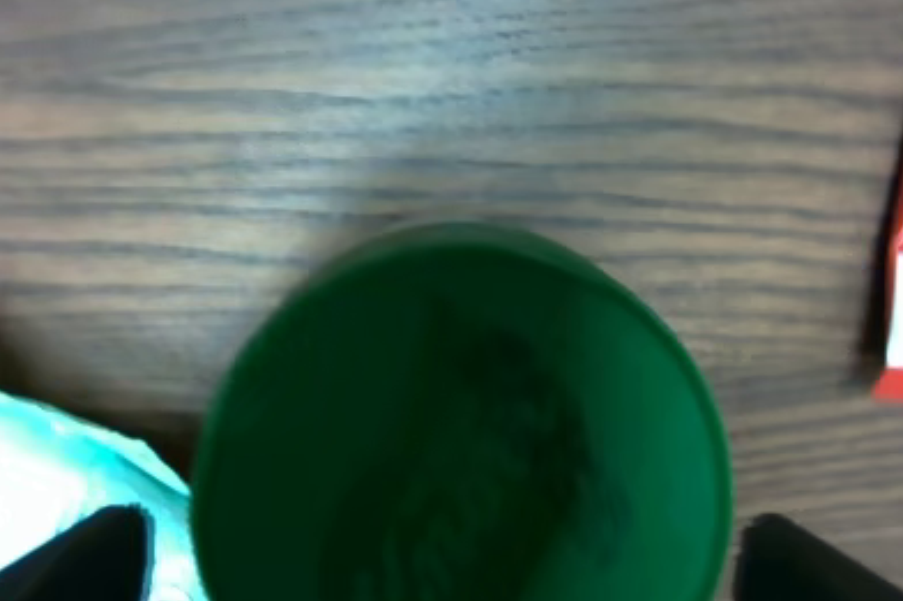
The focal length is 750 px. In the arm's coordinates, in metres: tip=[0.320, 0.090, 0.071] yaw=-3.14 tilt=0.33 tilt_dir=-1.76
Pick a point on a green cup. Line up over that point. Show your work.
Green cup: at (461, 457)
Spot straight below the gripper: (448, 549)
Error right in the image ≈ 0.001 m
Error up in the image ≈ 0.015 m
Image right, in the arm's axes = (cos(yaw), sin(yaw)) = (cos(-3.14), sin(-3.14)) = (-1.000, -0.002)
Image up, in the arm's axes = (-sin(yaw), cos(yaw)) = (0.002, -1.000)
Move = error right * image right + error up * image up = 0.001 * (-1.000, -0.002) + 0.015 * (0.002, -1.000) = (-0.001, -0.015) m
New position = tip + move = (0.320, 0.090) + (-0.001, -0.015) = (0.319, 0.075) m
Length of the move = sqrt((-0.001)^2 + (-0.015)^2) = 0.015 m
Lined up already (within 0.02 m)? 0.015 < 0.02, so yes
